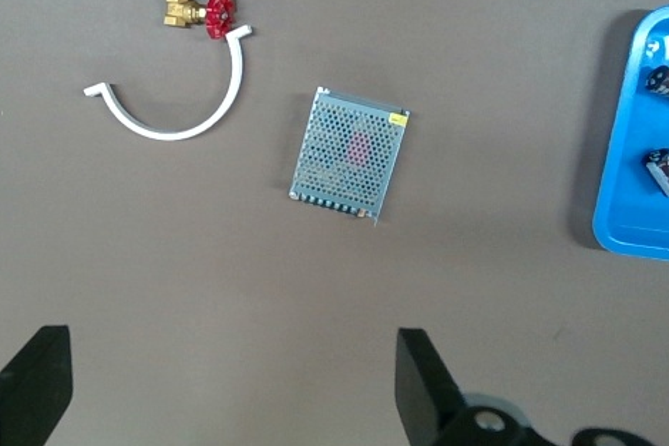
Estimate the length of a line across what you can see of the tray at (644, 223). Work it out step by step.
Actual size: about 26.1 cm
Opposite edges: (656, 10), (656, 258)
Size in the image = 258 - 10 = 248 px
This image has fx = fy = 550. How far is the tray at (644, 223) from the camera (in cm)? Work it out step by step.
Distance = focal length * actual size / size in the image = 550 * 26.1 / 248 = 57.9 cm
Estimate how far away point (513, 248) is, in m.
0.629
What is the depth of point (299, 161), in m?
0.599
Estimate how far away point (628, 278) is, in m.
0.625
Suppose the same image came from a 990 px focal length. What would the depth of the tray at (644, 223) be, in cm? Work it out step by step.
Distance = focal length * actual size / size in the image = 990 * 26.1 / 248 = 104.2 cm
